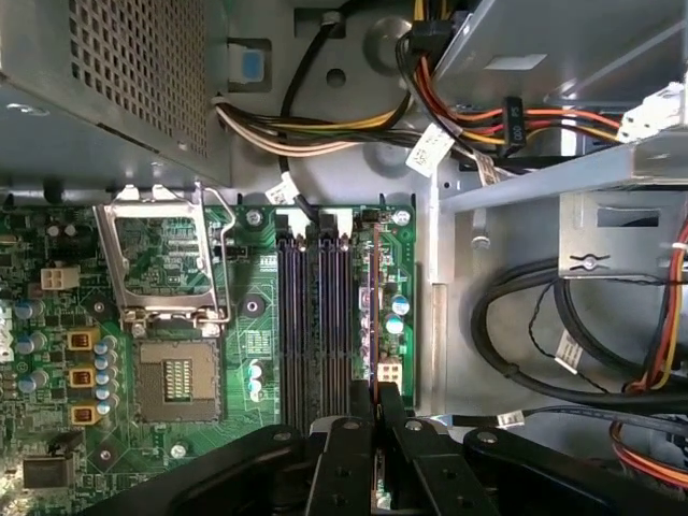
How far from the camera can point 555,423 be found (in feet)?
0.766

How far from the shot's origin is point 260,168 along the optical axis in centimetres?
21.5

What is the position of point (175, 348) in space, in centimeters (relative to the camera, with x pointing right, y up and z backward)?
(-8.4, -4.2, -20.9)

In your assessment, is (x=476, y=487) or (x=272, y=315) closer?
(x=476, y=487)

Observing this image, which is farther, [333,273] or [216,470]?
[333,273]

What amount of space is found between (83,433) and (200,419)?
6.0cm

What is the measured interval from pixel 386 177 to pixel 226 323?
109 mm

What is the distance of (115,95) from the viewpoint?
10.0 centimetres

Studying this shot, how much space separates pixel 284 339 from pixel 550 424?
155mm

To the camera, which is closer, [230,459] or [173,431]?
[230,459]

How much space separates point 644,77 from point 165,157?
0.606ft

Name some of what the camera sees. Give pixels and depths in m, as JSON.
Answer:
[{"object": "ram", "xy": [371, 312], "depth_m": 0.205}, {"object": "open processor socket", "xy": [173, 376], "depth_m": 0.211}]

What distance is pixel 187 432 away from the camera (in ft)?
0.700

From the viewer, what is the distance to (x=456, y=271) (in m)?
0.228

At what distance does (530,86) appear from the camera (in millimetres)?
175

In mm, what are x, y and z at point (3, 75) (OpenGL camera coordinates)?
(-52, 29, -64)

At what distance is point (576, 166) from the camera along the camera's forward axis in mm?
93

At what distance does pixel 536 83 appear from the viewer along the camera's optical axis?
0.560 feet
